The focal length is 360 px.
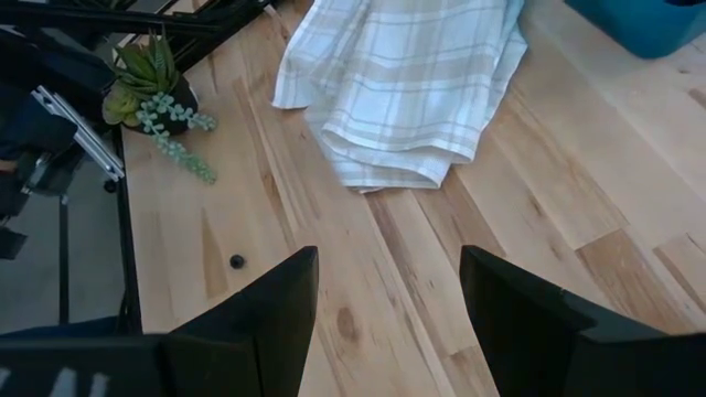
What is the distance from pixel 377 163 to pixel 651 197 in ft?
0.71

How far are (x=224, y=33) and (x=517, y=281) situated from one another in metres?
0.56

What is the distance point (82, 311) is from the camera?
1.73m

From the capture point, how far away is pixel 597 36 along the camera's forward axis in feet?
1.03

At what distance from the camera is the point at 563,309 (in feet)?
0.22

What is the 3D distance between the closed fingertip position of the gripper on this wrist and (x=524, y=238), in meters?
0.22

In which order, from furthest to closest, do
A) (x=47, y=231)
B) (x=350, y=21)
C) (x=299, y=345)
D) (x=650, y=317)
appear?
(x=47, y=231) > (x=350, y=21) > (x=650, y=317) > (x=299, y=345)

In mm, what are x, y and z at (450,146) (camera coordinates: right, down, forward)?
(76, -44, 302)

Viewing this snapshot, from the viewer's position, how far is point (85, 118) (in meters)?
0.53

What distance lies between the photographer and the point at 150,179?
499mm

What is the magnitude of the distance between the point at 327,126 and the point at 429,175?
0.11m

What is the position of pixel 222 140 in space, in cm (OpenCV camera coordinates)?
(-18.0, -7.6, 46.4)

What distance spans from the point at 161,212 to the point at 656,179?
529 mm

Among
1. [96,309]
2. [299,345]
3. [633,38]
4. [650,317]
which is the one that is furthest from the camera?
[96,309]

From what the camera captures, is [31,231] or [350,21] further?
[31,231]

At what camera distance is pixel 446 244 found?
0.31 metres

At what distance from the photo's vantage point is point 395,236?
1.097ft

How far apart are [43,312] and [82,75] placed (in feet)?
6.49

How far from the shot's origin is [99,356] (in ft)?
0.12

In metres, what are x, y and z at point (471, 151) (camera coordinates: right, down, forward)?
(0.095, -0.040, 0.305)

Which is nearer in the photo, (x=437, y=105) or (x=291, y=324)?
(x=291, y=324)

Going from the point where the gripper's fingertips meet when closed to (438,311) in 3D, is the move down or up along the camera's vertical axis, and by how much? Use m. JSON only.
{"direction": "down", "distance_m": 0.077}

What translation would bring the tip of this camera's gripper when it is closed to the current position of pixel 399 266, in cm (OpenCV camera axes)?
(2.5, 4.3, 21.6)

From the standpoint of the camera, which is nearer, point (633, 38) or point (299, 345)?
point (299, 345)

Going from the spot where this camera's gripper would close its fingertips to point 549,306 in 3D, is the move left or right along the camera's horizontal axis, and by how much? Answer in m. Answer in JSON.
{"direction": "right", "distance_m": 0.025}

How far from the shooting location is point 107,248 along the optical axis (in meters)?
1.78

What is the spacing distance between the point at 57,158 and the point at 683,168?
82.6cm
